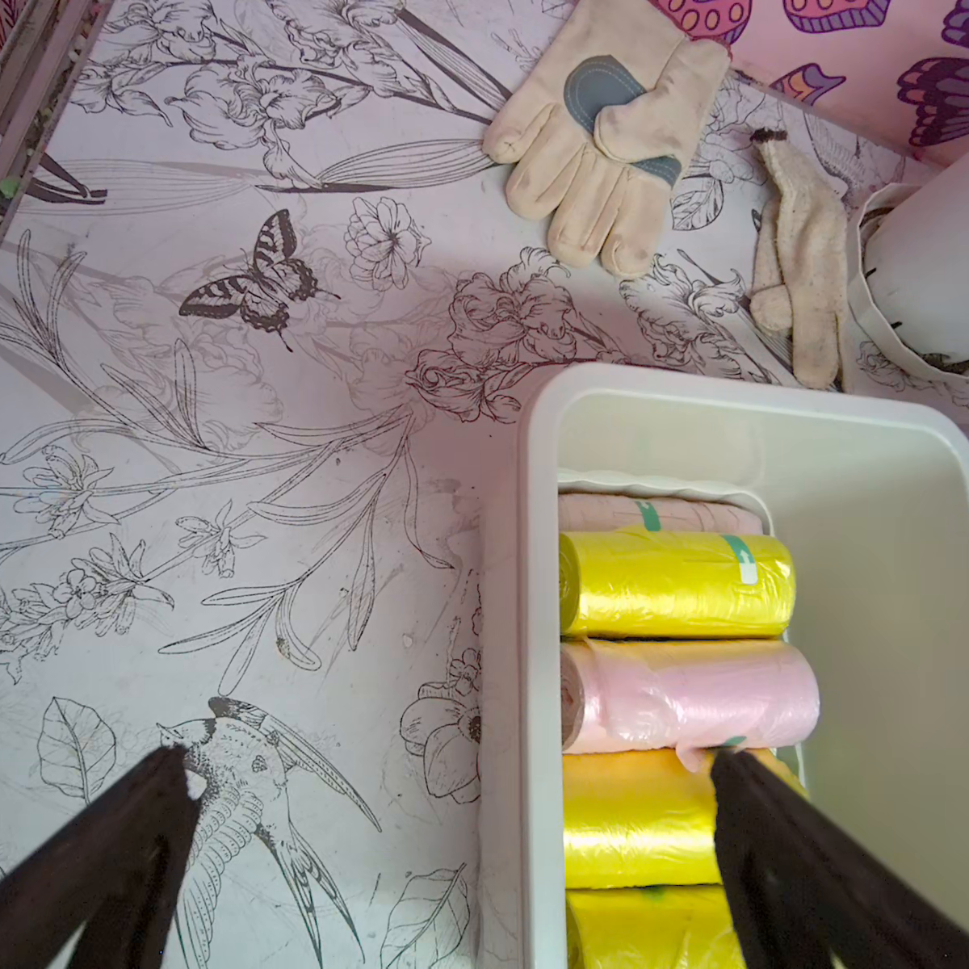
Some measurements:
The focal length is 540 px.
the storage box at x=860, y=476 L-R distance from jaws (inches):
right by 7.9
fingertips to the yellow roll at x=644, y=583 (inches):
7.2
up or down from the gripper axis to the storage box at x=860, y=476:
down
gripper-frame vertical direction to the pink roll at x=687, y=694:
down
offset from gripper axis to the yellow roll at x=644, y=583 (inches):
right by 3.5 and down by 2.7
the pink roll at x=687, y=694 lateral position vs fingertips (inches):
right by 4.1
